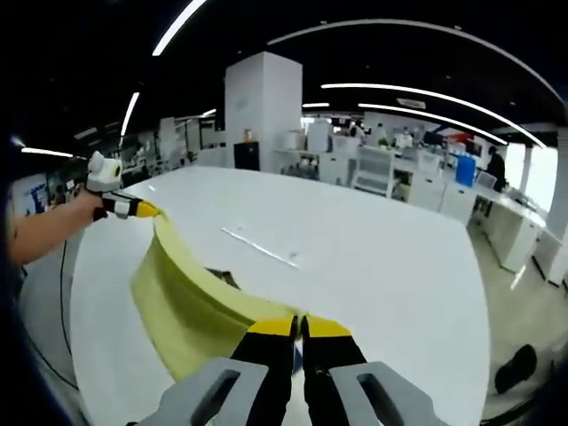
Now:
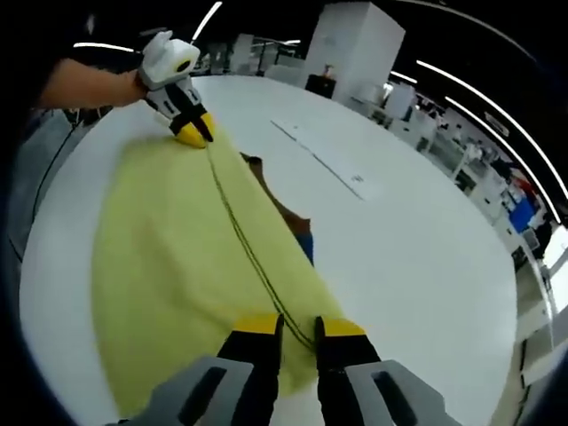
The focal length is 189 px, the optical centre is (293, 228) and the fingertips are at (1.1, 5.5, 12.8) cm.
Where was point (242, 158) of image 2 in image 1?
[213, 273]
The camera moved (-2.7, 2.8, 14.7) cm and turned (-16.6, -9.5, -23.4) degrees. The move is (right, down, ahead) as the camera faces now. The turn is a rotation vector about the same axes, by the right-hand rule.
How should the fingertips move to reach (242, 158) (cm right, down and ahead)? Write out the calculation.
In image 1: (213, 273)
Lens distortion: too large to triangulate
Depth ≈ 22.9 cm
Right of the camera ≈ -6.7 cm
Down from the camera ≈ -9.2 cm
Offset = (right, down, depth) − fingertips = (-6.7, -9.2, 22.9) − (1.1, 5.5, 12.8) = (-7.8, -14.7, 10.1) cm
Would the fingertips close on that exact spot? no
